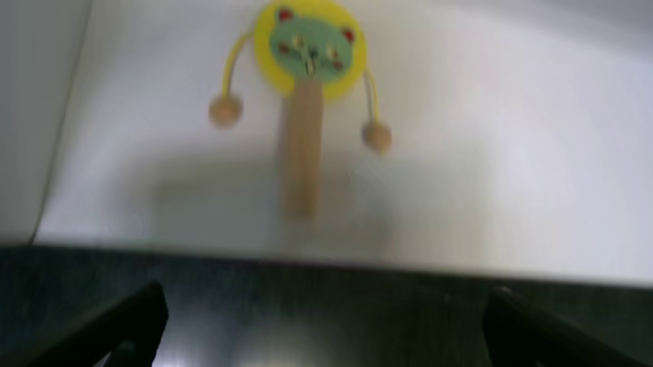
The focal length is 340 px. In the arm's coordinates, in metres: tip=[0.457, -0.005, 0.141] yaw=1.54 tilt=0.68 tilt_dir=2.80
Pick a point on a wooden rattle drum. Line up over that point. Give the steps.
Wooden rattle drum: pixel (304, 112)
Spot straight below the gripper: (278, 258)
Offset right in the image ≈ -0.002 m
Offset up in the image ≈ 0.071 m
Image right, in the arm's axes = (cos(yaw), sin(yaw)) = (cos(1.54), sin(1.54)) = (0.031, 1.000)
Image up, in the arm's axes = (-sin(yaw), cos(yaw)) = (-1.000, 0.031)
Move = offset right × image right + offset up × image up = -0.002 × (0.031, 1.000) + 0.071 × (-1.000, 0.031) = (-0.071, 0.000) m
New position = tip + move = (0.457, -0.005) + (-0.071, 0.000) = (0.386, -0.005) m
Distance to move = √((-0.071)² + 0.000²) = 0.071 m
Already lined up (within 0.02 m)? 0.071 ≥ 0.02, so no
